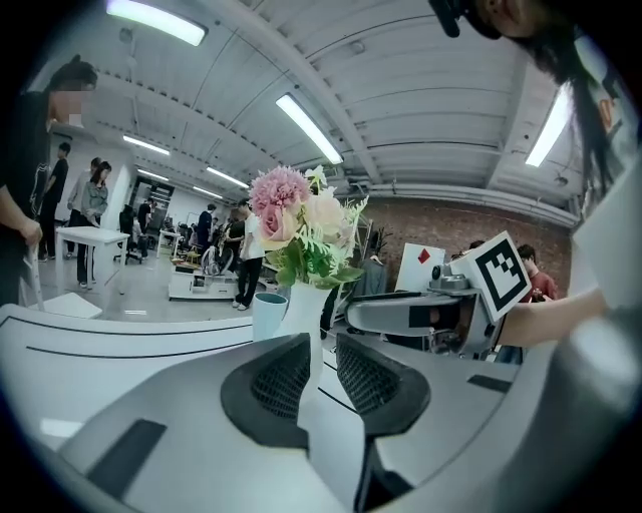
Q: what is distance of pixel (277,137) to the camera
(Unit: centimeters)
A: Depth: 220.3 cm.
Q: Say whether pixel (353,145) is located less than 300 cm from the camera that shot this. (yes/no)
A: Yes
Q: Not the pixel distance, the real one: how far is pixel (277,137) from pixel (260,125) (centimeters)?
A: ~36.6 cm
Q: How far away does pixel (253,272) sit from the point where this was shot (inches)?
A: Around 81.4 in.
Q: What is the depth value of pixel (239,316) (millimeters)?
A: 1824 mm.
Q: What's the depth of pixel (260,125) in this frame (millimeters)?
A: Pixel (260,125) sits about 1925 mm away.
